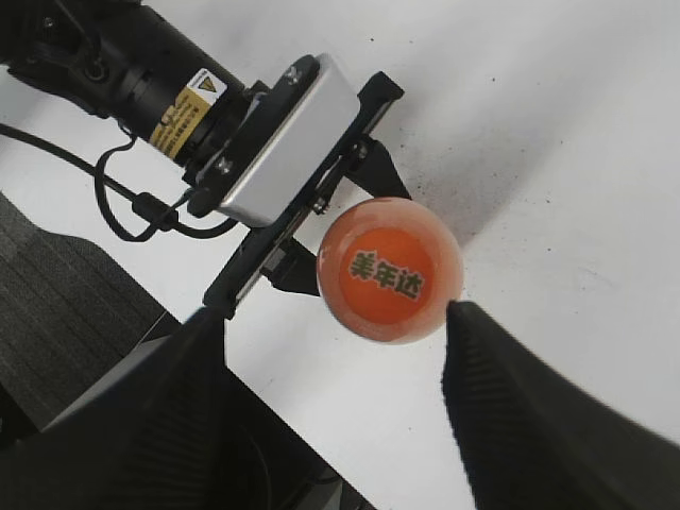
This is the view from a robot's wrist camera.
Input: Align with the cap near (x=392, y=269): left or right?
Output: Easy: right.
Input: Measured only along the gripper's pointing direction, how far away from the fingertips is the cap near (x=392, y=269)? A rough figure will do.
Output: That'd be 3 centimeters.
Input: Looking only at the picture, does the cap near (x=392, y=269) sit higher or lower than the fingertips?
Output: In the picture, the cap near (x=392, y=269) appears higher than the fingertips.
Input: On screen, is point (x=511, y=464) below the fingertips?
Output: Yes.
